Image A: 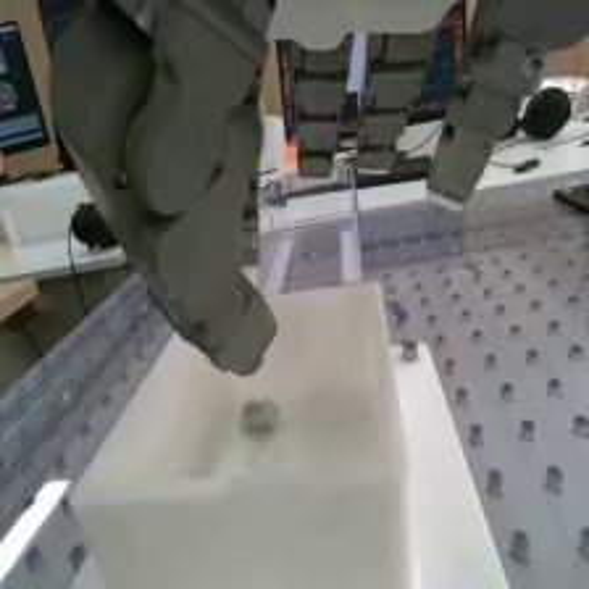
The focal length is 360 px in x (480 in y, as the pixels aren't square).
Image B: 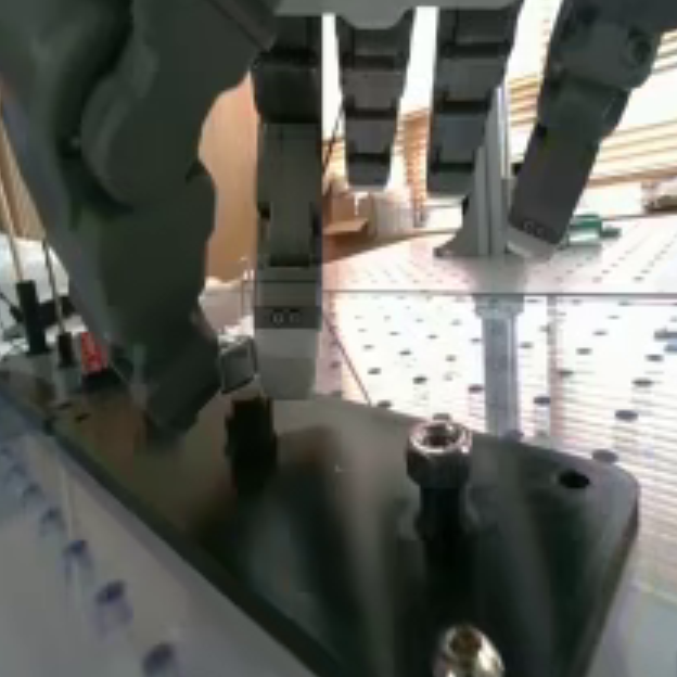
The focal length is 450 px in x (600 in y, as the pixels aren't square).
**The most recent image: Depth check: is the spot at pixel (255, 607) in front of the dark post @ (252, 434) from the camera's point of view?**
yes

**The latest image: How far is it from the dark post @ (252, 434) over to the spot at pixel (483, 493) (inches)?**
roughly 2.6 in

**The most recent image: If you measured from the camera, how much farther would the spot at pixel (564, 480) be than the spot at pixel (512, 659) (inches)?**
roughly 1.5 in

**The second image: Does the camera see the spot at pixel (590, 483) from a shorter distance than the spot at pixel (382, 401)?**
yes

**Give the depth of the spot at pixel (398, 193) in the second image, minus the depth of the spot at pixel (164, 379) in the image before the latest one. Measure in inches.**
110.6 in

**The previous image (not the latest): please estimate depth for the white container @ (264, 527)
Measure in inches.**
roughly 4.2 in

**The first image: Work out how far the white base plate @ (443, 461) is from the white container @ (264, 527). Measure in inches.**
roughly 3.7 in

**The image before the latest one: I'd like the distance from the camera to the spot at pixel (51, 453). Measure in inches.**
roughly 9.0 in

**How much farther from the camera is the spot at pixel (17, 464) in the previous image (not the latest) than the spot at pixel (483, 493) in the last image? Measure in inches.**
5.0 in

